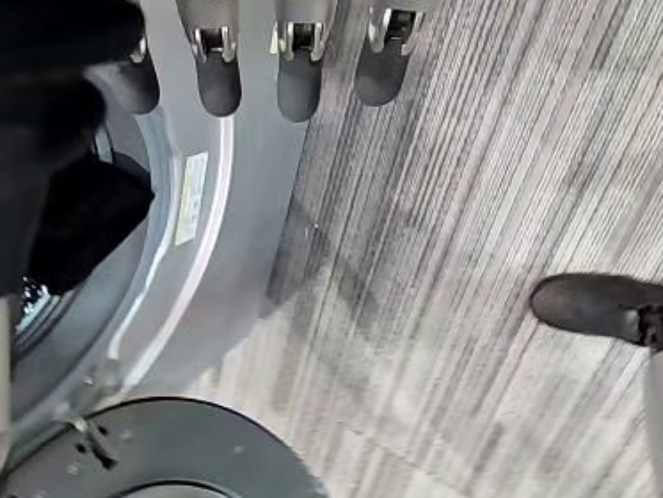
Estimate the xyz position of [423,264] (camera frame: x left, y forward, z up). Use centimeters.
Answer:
(-10.5, 67.6, -1.7)

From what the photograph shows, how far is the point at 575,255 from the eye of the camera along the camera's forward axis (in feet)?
2.00

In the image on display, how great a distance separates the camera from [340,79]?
2.094 feet

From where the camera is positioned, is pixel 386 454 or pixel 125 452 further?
pixel 386 454

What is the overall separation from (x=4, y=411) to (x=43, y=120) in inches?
1.82

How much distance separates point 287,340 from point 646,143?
1.581 ft

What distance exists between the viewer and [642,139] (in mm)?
552

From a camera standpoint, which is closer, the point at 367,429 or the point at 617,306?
the point at 617,306

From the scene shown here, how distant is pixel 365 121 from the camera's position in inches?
25.38

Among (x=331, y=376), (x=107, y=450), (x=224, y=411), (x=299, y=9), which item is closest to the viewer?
(x=299, y=9)

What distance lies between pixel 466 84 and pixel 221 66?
475 millimetres

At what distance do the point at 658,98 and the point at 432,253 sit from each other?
251 mm

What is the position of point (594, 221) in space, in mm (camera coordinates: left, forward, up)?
(-251, 591, 27)

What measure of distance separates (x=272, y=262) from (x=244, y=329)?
0.10 metres

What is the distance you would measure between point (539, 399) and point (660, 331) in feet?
0.52

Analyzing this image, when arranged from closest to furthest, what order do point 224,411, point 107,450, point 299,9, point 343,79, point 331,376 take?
point 299,9 → point 107,450 → point 224,411 → point 343,79 → point 331,376

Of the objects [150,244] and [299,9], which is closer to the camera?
[299,9]

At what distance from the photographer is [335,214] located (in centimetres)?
70.1

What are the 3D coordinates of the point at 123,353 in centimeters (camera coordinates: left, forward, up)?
(19.9, 51.9, -10.0)

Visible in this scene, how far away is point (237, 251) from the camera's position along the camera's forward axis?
61.4cm

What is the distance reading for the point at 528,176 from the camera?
600 millimetres

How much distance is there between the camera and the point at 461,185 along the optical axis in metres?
0.63

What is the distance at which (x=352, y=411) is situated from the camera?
0.80 meters
